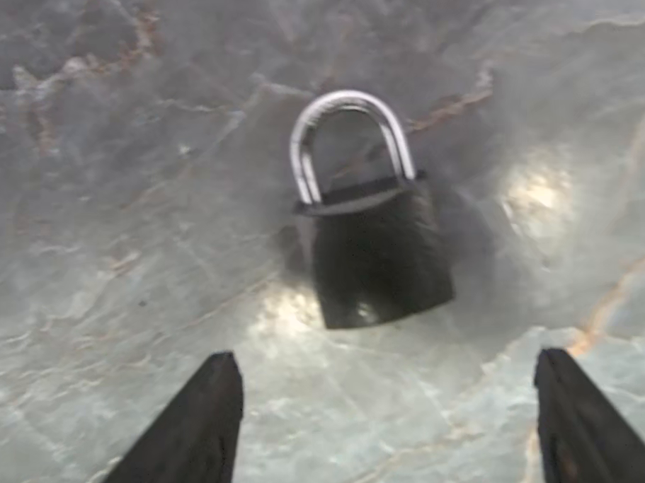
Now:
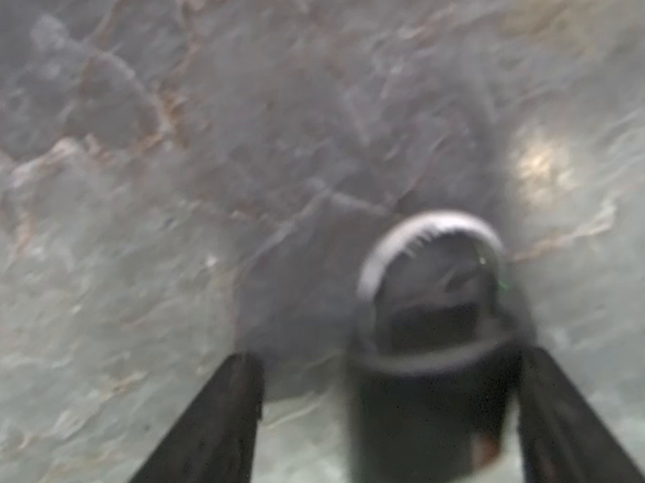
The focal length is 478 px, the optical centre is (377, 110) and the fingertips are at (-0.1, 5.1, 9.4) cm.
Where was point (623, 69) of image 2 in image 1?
out of view
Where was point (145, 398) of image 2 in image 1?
[140, 276]
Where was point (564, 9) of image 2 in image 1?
out of view
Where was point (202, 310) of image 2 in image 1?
[180, 192]
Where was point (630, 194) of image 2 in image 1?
[500, 64]
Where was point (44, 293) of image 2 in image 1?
[61, 187]
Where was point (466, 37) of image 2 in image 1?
out of view
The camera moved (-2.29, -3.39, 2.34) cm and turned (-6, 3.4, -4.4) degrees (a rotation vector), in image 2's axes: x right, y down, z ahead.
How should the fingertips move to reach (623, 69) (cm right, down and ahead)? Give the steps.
Match in image 1: out of view, so can't triangulate
Depth by eye ≈ 8.1 cm
Right of the camera = (x - centre x) × depth / focal length = (623 - 377) × 8.1 / 478 = 4.2 cm
Down from the camera = (y - centre y) × depth / focal length = (69 - 110) × 8.1 / 478 = -0.7 cm
Offset = (right, down, depth) - fingertips = (4.2, -0.7, 8.1) - (-0.1, 5.1, 9.4) = (4.3, -5.8, -1.3) cm
Between the fingers? no
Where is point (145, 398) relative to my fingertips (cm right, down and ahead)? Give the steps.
Match in image 1: (140, 276)
Lens distortion: small
With the camera's turn undone = (140, 276) rotated by (6, -3.4, 4.4) degrees = (101, 207)
Disparity in y = 207 - 398 = -191 px
Pixels from centre = 207 - 110 = 97 px
Depth = (focal length × move down - pixels from centre × move ahead) / disparity = (478 × (-3.39) - 97 × 2.34) / (-191) = (-1620.42 - 226.98) / (-191) = -1847.4 / (-191) = 9.7 cm
Right of the camera ≈ -4.7 cm
Down from the camera ≈ 5.5 cm
Offset = (right, down, depth) - fingertips = (-4.7, 5.5, 9.7) - (-0.1, 5.1, 9.4) = (-4.6, 0.4, 0.3) cm
Between the fingers? maybe
